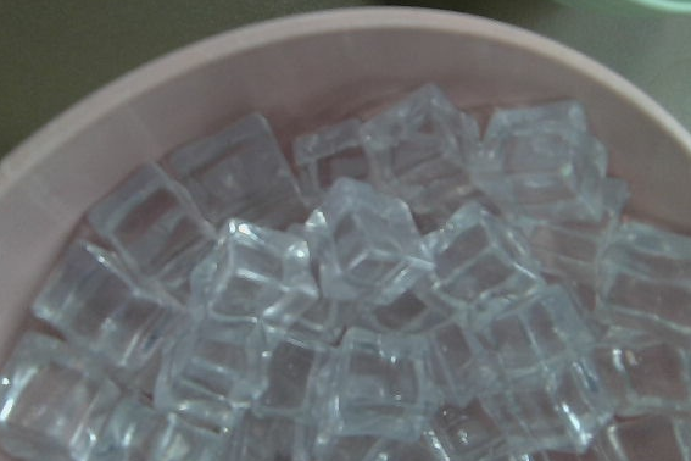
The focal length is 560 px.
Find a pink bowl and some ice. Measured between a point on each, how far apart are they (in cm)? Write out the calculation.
Pink bowl: pixel (307, 71), depth: about 11.4 cm
Ice: pixel (45, 406), depth: about 12.9 cm
Gap across the image: about 9.5 cm
Depth gap = 12.9 - 11.4 = 1.5 cm
Straight-line distance = sqrt(gap across the image^2 + depth gap^2) = sqrt(9.5^2 + 1.5^2) = 9.6 cm
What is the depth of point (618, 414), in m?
0.150
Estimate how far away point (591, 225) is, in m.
0.137
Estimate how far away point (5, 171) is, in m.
0.085
